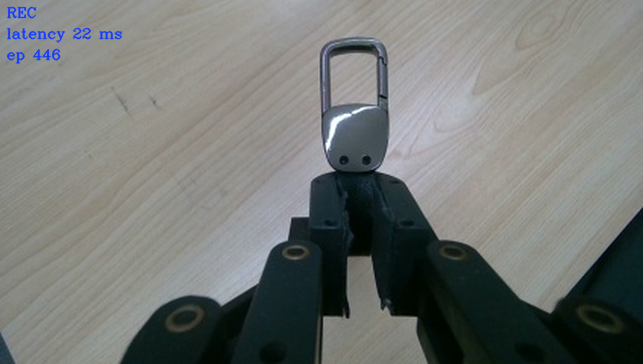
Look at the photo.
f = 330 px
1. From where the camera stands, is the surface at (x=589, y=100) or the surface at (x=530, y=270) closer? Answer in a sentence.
The surface at (x=530, y=270) is nearer the lens.
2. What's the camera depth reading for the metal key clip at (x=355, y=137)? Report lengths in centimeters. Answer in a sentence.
The metal key clip at (x=355, y=137) sits about 11.3 centimetres away.
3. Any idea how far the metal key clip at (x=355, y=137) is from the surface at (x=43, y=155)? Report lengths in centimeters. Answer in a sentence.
They're about 26.8 centimetres apart.
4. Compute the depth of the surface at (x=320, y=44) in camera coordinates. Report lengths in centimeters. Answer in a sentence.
It's about 27.0 centimetres away.
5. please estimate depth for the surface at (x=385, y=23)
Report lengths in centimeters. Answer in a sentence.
I'd say 27.2 centimetres.
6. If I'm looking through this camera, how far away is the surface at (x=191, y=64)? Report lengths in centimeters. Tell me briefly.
Maybe 27.2 centimetres.
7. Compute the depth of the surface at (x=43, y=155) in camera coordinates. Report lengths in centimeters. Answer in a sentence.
The surface at (x=43, y=155) sits about 25.4 centimetres away.
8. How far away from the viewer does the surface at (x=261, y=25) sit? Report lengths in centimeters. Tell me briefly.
Close to 28.1 centimetres.
